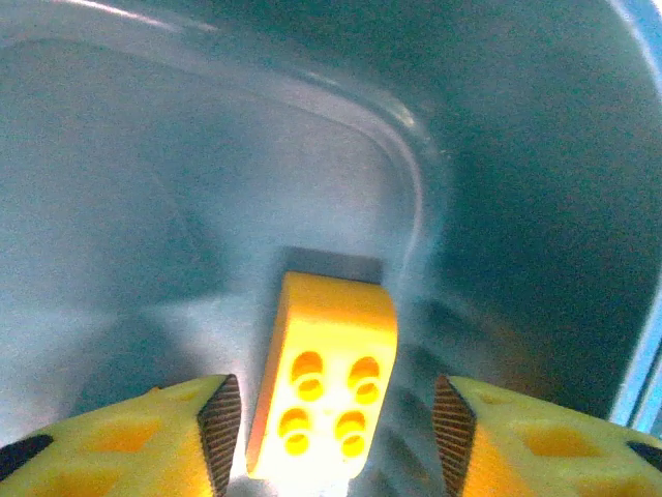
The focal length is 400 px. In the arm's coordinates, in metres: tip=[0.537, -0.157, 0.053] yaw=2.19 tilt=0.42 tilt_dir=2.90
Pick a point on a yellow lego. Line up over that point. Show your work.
Yellow lego: pixel (334, 342)
Spot straight below the gripper: (321, 370)
Offset right in the picture ~ 0.004 m
Offset up in the picture ~ 0.007 m
Picture right, in the arm's axes = (cos(yaw), sin(yaw)) = (cos(2.19), sin(2.19)) = (-0.580, 0.814)
Picture up, in the arm's axes = (-sin(yaw), cos(yaw)) = (-0.814, -0.580)
Move = offset right * picture right + offset up * picture up = 0.004 * (-0.580, 0.814) + 0.007 * (-0.814, -0.580) = (-0.008, -0.001) m
Target = tip + move = (0.537, -0.157) + (-0.008, -0.001) = (0.529, -0.158) m
Distance to move = sqrt((-0.008)**2 + (-0.001)**2) = 0.008 m
Lined up before moving (within 0.02 m)? 0.008 < 0.02, so yes
